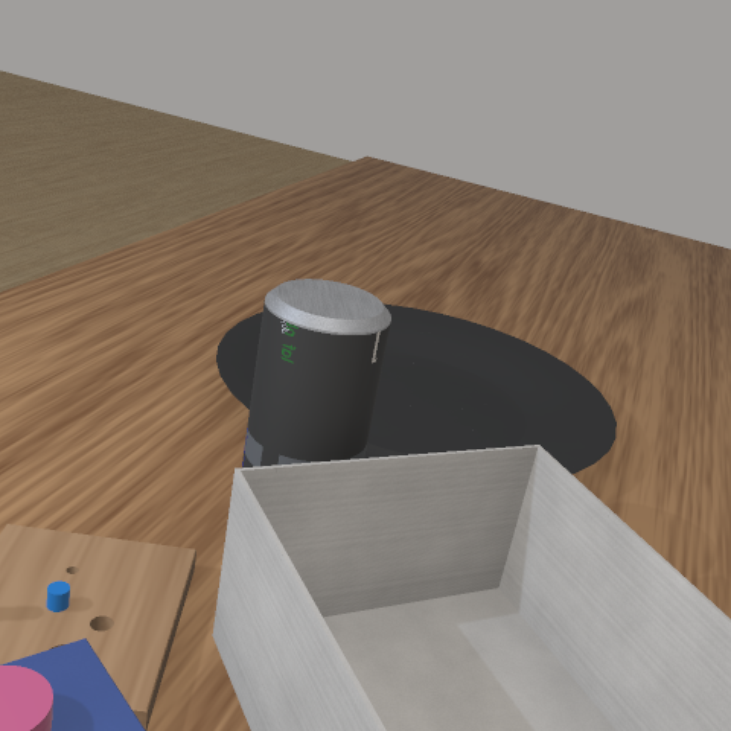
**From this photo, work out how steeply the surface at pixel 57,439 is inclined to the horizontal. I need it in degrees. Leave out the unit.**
0

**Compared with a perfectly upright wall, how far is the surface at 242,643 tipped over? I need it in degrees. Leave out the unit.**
0

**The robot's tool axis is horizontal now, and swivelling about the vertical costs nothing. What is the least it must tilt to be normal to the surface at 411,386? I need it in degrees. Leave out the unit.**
90

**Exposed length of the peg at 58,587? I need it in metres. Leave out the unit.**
0.008

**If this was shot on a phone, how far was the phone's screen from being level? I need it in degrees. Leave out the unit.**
67

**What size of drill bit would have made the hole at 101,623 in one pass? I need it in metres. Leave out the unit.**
0.009

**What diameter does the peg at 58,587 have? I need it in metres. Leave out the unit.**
0.008

